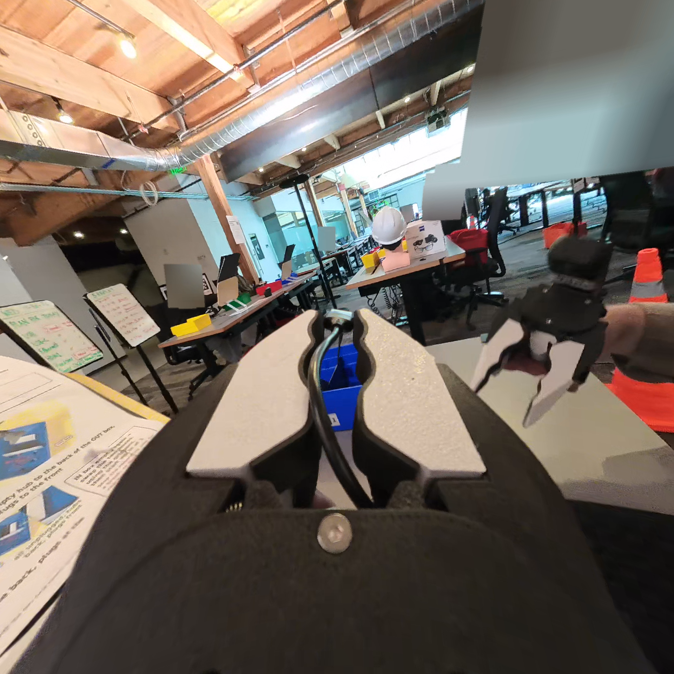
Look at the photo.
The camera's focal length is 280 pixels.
**Please determine whether the point at (475, 279) is closer to the camera than the point at (339, 39). Yes or no?**
Yes

**Please determine whether the point at (83, 451) is closer to the camera than the point at (382, 309). Yes or no?**
Yes

**Please determine whether the point at (299, 450) is closer to the camera than the point at (636, 364). Yes or no?**
Yes

**Say how far the point at (475, 279) is from the point at (382, 309). A rough figure will do.**
Around 1.6m.

